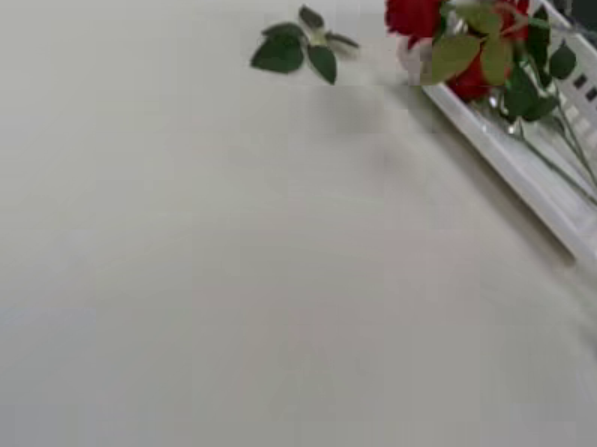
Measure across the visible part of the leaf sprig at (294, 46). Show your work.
Real size ≈ 9.1 cm
Edges: (267, 27), (336, 75)
Size in the image = √((336 - 267)² + (75 - 27)²) = 84 px
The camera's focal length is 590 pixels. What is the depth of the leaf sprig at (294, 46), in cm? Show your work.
Depth = focal length · real size / size in the image = 590 · 9.1 / 84 = 63.9 cm
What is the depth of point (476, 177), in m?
0.686
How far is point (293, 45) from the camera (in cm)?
64.1
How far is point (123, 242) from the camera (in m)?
0.413
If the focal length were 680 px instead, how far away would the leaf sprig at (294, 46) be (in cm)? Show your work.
Depth = focal length · real size / size in the image = 680 · 9.1 / 84 = 73.7 cm
